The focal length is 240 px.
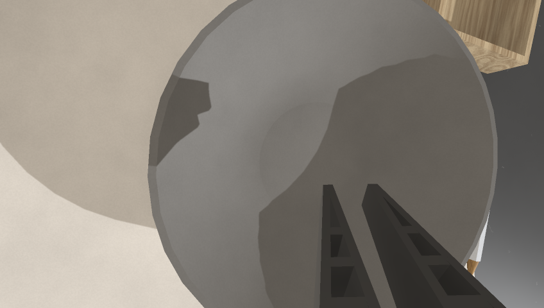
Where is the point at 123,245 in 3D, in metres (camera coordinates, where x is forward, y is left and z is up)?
(0.131, 0.082, -0.050)

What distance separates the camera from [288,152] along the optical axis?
144 mm

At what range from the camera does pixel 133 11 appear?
0.12m

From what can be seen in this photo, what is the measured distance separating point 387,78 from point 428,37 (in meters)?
0.03

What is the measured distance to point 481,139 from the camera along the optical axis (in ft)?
0.43

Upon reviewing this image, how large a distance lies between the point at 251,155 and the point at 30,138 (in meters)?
0.11

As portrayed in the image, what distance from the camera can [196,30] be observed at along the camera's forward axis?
132mm

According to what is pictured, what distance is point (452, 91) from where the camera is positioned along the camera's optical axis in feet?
0.43

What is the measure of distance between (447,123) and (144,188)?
0.18 metres

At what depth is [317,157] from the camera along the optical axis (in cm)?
14.9

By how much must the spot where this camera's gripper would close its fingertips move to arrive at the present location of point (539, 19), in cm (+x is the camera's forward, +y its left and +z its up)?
(9.5, -18.3, 12.5)

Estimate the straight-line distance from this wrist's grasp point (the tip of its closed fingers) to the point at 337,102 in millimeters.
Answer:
74

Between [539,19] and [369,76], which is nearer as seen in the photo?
[369,76]

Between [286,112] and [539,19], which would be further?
[539,19]

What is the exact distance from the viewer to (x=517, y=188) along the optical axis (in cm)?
19.6

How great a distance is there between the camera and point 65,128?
12.1 cm

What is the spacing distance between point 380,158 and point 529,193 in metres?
0.15

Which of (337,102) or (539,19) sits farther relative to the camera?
(539,19)

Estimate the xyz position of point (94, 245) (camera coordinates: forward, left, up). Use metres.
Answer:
(0.127, 0.095, -0.049)

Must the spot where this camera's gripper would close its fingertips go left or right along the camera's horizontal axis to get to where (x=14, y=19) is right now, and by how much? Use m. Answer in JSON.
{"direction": "left", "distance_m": 0.154}

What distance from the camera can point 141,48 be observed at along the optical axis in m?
0.13

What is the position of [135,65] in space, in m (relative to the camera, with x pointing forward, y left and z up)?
(0.127, 0.073, 0.047)

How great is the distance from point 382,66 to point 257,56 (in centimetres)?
7.5

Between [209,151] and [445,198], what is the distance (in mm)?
140
